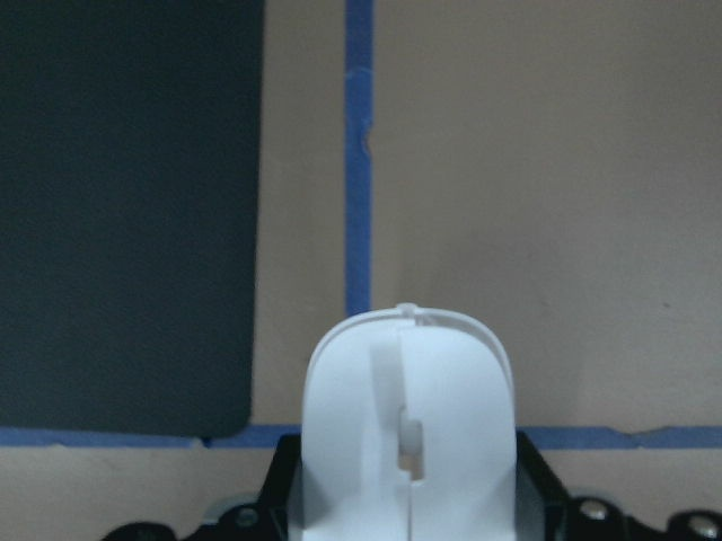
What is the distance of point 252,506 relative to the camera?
0.369 feet

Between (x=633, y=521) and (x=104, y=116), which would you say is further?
(x=104, y=116)

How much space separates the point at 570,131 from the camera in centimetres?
19.2

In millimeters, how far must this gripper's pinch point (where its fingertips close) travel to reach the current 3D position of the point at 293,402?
60

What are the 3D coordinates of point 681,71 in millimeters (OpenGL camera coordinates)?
(116, 73, -190)

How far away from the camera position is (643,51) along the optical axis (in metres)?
0.188

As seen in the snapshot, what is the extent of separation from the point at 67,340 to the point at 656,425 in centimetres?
23.4

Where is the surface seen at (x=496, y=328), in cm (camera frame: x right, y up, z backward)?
(5.2, -2.3, -20.4)

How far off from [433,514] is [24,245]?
16.6 cm

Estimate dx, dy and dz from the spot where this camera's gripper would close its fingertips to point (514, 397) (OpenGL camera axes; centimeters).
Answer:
(4.9, 0.7, -4.9)

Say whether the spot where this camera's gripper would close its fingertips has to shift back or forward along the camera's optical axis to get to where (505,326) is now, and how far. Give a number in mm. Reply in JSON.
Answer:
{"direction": "forward", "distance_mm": 44}

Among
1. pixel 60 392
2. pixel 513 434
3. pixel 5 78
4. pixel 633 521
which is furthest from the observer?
pixel 60 392

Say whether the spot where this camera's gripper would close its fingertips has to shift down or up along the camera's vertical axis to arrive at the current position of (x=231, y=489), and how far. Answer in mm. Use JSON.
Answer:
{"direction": "down", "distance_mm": 30}

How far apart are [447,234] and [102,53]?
0.136 metres

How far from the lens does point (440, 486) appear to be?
0.135 meters

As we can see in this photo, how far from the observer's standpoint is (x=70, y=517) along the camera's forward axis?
0.686 feet

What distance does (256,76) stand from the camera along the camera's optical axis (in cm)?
18.3

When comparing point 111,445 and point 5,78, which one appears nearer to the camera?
point 5,78

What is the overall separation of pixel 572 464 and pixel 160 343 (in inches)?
6.74

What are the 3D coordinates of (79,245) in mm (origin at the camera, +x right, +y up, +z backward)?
(-103, 9, -189)

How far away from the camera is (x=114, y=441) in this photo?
204 millimetres

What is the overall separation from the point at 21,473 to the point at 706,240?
0.282 metres

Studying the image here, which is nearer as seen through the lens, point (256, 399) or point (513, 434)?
point (513, 434)

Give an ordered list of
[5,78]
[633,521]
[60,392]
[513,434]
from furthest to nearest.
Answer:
[60,392] → [5,78] → [513,434] → [633,521]

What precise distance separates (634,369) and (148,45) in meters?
0.218

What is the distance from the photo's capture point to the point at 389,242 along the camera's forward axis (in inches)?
7.71

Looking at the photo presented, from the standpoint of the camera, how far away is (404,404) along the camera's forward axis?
0.136m
